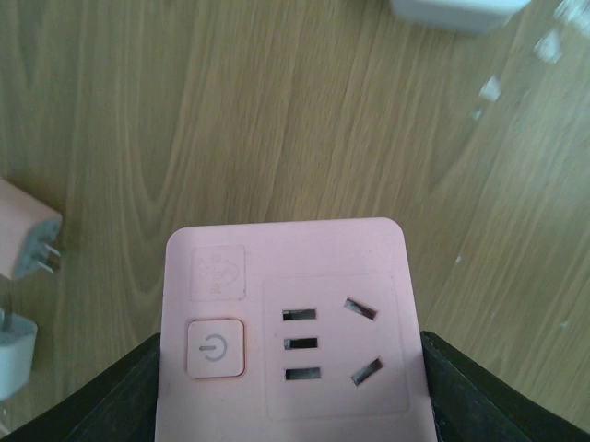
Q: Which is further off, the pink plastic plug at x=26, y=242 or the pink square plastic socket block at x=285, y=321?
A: the pink plastic plug
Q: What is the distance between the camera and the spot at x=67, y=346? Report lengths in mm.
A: 237 mm
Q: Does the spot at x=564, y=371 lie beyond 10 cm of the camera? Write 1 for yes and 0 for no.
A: 1
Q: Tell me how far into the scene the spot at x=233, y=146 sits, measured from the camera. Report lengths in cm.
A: 18.5 cm
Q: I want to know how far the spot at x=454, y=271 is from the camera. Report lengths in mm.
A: 189 mm
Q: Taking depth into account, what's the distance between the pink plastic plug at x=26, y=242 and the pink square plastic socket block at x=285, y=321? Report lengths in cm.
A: 17.8 cm
